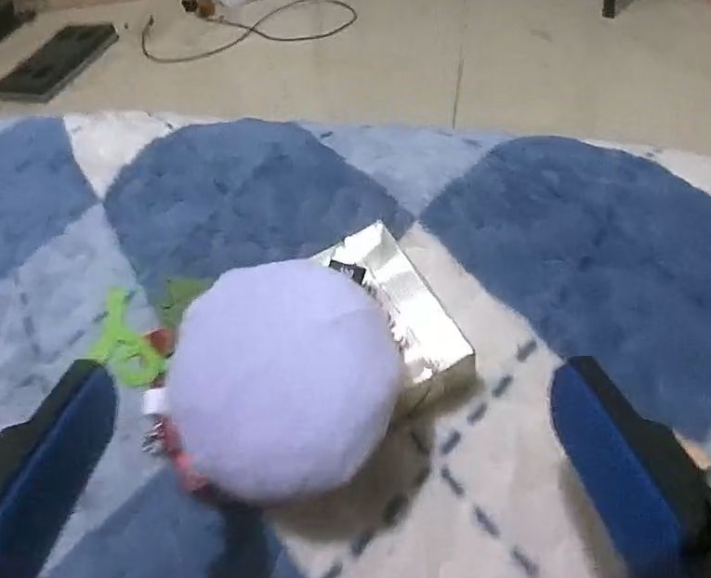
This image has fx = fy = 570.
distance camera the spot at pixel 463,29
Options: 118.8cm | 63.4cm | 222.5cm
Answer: 118.8cm
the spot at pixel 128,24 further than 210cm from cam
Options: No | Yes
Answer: No
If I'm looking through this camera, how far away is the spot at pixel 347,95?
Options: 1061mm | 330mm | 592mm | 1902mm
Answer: 1061mm
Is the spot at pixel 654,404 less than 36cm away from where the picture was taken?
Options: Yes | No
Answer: Yes
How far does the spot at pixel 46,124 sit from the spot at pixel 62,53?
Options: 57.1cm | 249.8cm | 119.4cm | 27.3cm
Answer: 119.4cm
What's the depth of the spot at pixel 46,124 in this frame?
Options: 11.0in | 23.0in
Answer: 11.0in
